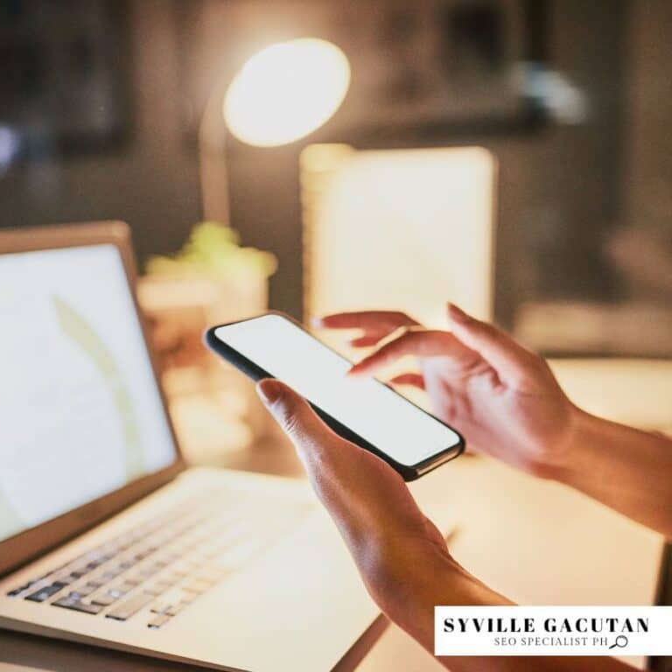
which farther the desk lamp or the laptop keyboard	The desk lamp
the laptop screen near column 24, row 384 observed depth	77.0 centimeters
